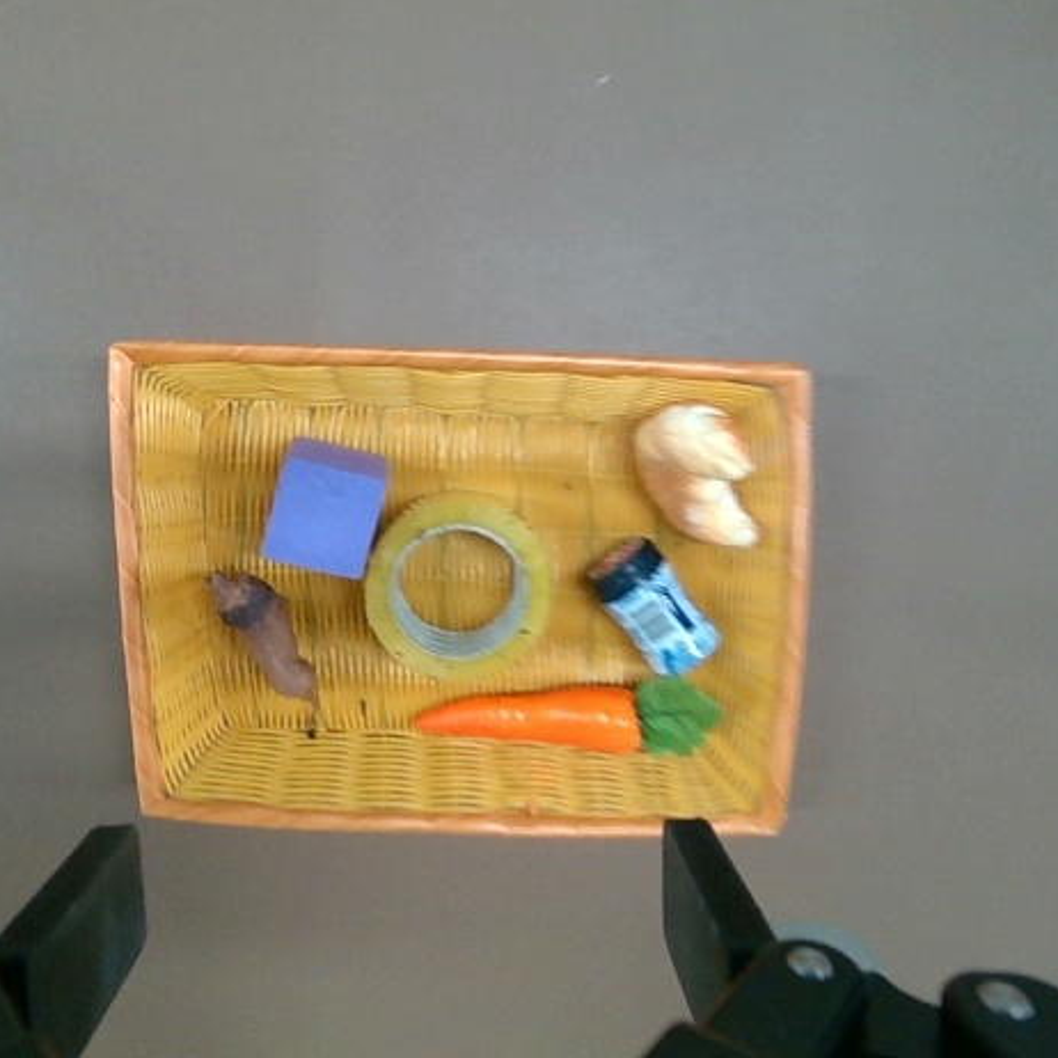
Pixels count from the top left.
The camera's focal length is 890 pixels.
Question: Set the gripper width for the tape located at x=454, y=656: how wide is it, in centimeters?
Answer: Around 11.0 centimeters across.

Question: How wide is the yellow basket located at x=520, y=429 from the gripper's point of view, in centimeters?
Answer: Something like 28.3 centimeters.

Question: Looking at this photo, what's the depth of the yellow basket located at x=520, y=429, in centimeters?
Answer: The depth is 55.8 centimeters.

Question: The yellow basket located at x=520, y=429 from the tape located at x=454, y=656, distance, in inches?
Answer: It's about 5.8 inches.

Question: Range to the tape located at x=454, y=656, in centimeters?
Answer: It's 54.0 centimeters away.

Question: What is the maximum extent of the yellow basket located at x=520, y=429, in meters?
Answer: I'd put the yellow basket located at x=520, y=429 at 0.397 meters.

